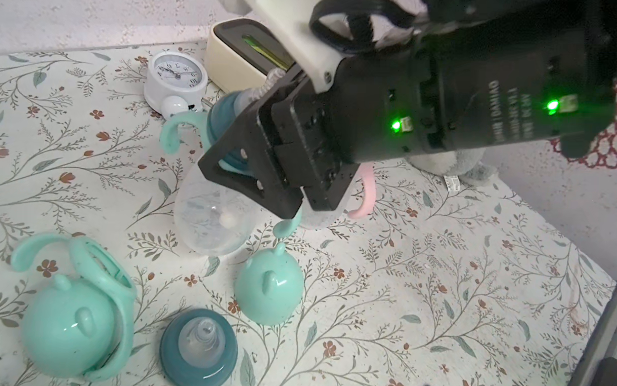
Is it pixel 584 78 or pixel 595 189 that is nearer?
pixel 584 78

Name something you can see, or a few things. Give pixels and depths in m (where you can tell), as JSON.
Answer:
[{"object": "tilted clear plastic baby bottle", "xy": [205, 215]}, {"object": "mint eared dome cap", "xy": [269, 290], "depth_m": 0.307}, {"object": "loose teal nipple collar", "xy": [199, 351], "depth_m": 0.264}, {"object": "mint two-handled ring", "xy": [125, 299]}]

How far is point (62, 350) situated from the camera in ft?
0.676

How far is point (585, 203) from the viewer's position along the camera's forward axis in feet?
2.071

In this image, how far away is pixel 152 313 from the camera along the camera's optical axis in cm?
28.9

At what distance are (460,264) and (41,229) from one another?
50.1cm

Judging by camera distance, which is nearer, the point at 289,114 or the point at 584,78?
the point at 584,78

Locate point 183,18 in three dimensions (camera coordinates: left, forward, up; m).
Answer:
(0.228, 0.605, 0.291)

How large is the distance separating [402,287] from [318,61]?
1.033 ft

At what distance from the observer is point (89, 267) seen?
9.12 inches

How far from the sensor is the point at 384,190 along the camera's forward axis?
1.722 feet

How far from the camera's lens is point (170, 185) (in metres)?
0.382

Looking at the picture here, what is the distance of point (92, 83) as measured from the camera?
435mm

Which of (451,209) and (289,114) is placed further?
(451,209)

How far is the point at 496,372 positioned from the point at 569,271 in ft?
0.877

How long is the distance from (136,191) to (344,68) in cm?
28.3

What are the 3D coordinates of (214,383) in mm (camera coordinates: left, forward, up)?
(77, 259, -144)

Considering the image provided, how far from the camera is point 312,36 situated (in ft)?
0.571
